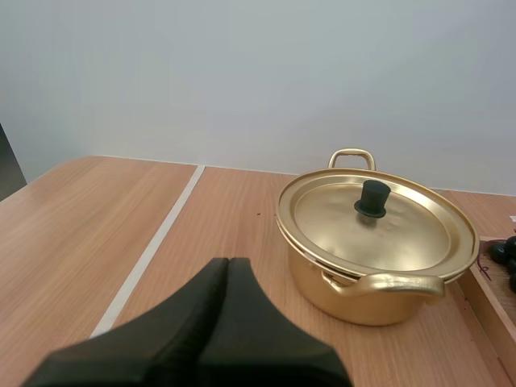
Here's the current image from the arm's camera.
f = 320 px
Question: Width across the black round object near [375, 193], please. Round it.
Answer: I'd estimate 2 cm.

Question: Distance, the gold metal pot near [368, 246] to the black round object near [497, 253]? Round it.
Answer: I get 18 cm.

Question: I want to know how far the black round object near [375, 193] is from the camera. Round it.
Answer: It's roughly 26 cm from the lens.

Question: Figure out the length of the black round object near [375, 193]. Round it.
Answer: It's about 3 cm long.

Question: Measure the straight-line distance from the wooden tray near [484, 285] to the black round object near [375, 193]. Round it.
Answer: approx 13 cm

